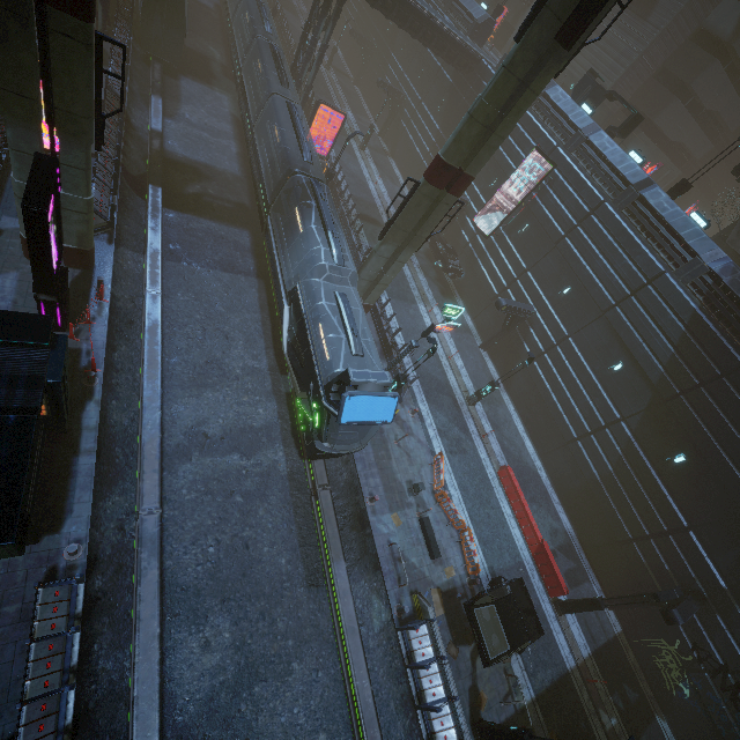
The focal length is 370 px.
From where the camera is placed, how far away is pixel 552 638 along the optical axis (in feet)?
59.2

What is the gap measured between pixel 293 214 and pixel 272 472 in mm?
13424

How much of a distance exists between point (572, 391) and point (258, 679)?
22152 millimetres

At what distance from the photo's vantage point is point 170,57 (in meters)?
27.8

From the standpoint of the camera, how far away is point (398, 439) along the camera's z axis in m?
19.3

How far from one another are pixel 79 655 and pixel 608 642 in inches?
940

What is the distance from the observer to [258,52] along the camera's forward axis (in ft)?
91.4

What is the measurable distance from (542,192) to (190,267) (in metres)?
24.0

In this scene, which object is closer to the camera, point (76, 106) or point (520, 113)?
point (76, 106)

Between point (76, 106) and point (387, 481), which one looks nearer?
point (76, 106)

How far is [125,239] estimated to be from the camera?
18.3 metres

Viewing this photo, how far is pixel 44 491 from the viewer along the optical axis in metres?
11.3

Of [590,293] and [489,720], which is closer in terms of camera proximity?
[489,720]

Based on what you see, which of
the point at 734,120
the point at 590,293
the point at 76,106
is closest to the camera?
the point at 76,106

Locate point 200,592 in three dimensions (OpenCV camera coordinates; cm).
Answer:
(-587, 771, 1282)

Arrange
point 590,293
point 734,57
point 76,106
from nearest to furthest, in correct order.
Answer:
1. point 76,106
2. point 590,293
3. point 734,57

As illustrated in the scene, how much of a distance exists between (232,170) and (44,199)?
1983 centimetres

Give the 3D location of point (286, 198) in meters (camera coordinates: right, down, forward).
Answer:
(-4.60, -9.43, 20.31)

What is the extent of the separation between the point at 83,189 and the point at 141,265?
5.76 m

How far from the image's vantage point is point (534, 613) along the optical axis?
16.1 metres

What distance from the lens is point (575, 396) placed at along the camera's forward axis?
2361 centimetres

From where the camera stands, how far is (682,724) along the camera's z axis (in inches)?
731

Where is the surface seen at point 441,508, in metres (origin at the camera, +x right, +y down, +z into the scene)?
(3.61, 7.02, 18.80)
